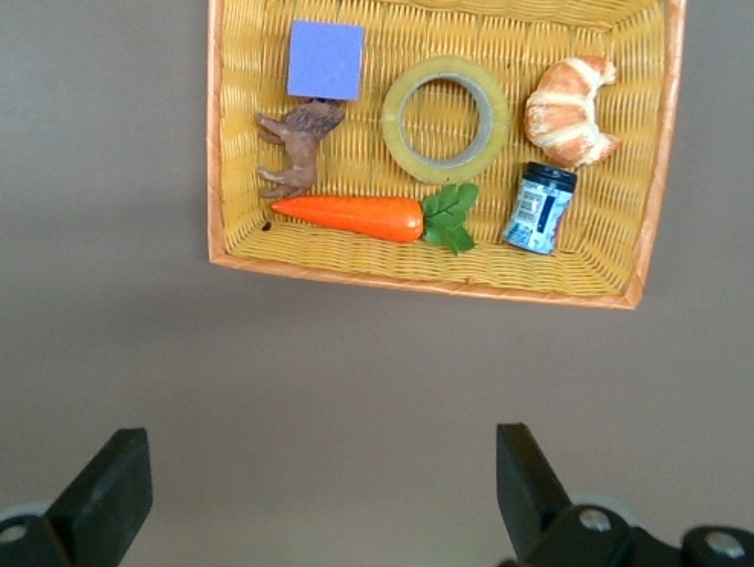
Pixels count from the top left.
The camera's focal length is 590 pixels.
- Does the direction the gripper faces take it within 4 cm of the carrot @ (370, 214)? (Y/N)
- Y
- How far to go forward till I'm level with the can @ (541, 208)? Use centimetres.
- 37.3 cm forward.
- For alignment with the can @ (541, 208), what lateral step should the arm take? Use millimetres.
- Roughly 174 mm to the right.
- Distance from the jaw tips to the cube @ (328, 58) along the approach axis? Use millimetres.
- Still 347 mm.
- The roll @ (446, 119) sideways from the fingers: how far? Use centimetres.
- I'd say 9.3 cm to the right.
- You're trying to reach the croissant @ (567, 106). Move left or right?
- Pretty sure it's right.
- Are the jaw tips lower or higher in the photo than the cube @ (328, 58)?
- The jaw tips are lower in the photo.
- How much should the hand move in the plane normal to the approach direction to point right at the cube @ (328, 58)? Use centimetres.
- Move the gripper 1.5 cm to the left and 15.4 cm up.
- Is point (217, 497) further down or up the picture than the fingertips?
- In the picture, point (217, 497) appears further down.
